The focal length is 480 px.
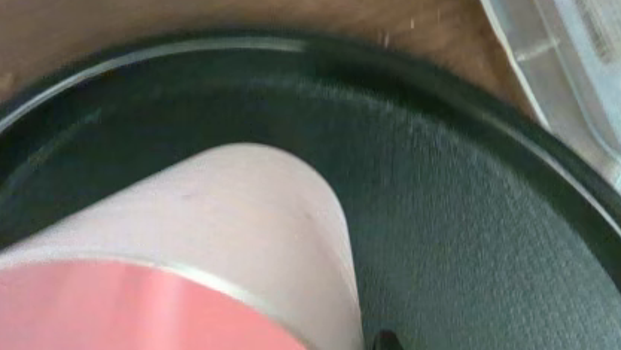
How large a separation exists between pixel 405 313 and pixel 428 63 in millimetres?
94

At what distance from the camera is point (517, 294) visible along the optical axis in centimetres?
17.1

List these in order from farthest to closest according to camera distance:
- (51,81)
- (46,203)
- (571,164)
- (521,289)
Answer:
1. (46,203)
2. (51,81)
3. (521,289)
4. (571,164)

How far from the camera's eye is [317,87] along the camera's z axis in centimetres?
18.3

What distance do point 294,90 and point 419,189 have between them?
61mm

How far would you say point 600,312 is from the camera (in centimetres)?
16.3

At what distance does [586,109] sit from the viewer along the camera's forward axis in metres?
0.158

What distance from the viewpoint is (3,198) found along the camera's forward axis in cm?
22.9

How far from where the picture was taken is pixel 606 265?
159 mm

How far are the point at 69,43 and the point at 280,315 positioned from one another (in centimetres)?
19.5

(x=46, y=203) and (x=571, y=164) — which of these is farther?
(x=46, y=203)

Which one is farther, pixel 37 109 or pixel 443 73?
pixel 37 109

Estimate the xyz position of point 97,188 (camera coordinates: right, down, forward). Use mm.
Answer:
(-90, 6, 216)

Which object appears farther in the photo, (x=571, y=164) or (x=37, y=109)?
(x=37, y=109)

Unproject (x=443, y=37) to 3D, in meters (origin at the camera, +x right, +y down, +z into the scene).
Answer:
(0.049, -0.051, 0.175)

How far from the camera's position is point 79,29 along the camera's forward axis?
218 mm

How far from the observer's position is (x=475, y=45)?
17.2cm

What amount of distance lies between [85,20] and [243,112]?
0.084 m

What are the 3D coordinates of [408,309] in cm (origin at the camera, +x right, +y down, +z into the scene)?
(3.8, 5.2, 18.3)

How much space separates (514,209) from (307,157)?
8.0 cm

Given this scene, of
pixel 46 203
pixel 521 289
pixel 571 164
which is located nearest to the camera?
pixel 571 164

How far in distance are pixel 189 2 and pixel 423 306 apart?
153mm

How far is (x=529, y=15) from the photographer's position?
163 mm
